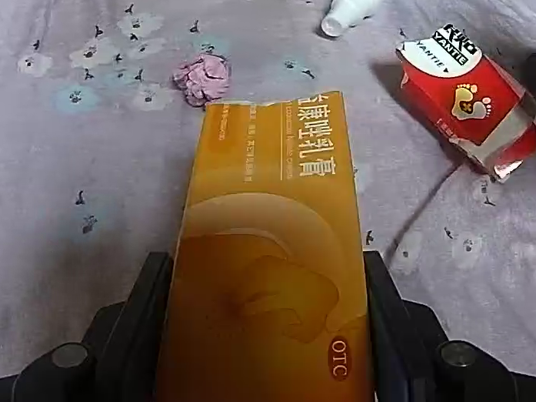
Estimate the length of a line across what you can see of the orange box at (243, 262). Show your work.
True span ≈ 4.5 cm
Edge pixels: (174, 262), (363, 262)
Apparent span = 363 - 174 = 189 px
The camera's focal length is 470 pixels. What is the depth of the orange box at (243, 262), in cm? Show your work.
Distance from the camera = focal length · true span / apparent span = 470 · 4.5 / 189 = 11.2 cm
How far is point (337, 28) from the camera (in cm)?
27.4
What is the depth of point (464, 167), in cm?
24.2
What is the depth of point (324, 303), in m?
0.101
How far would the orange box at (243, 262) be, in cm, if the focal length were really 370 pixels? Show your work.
Distance from the camera = focal length · true span / apparent span = 370 · 4.5 / 189 = 8.8 cm
